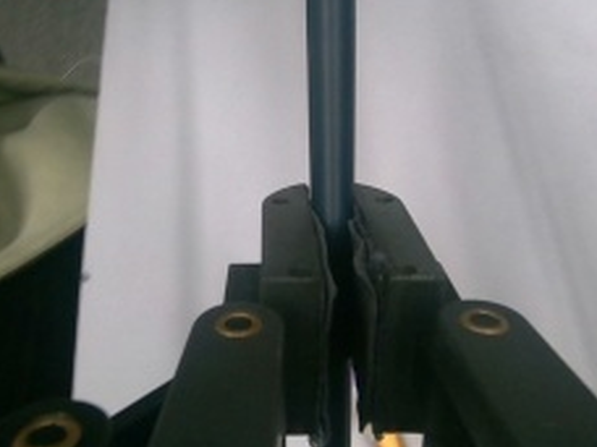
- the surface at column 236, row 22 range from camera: 25.9 centimeters.
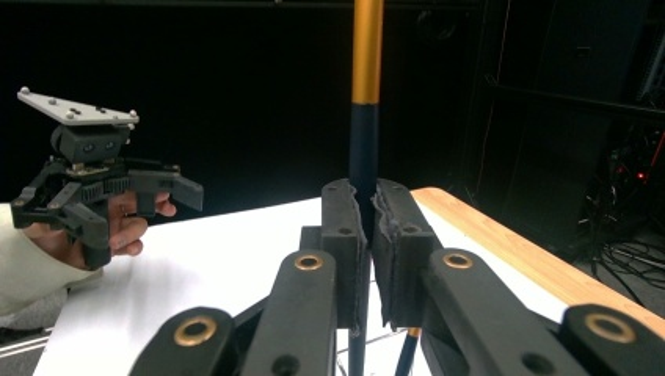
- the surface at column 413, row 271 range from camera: 7.4 centimeters.
